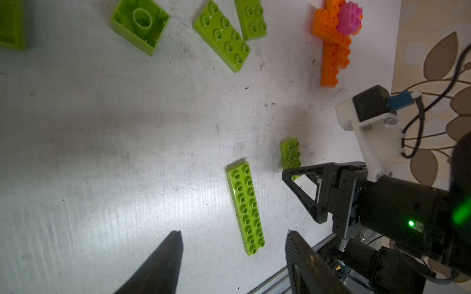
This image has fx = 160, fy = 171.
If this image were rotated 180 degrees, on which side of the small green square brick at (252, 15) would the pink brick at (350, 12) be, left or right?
left
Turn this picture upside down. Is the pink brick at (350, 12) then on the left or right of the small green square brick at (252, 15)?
left
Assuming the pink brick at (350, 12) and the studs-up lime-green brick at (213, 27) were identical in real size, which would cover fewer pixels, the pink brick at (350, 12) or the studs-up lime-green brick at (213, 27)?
the pink brick
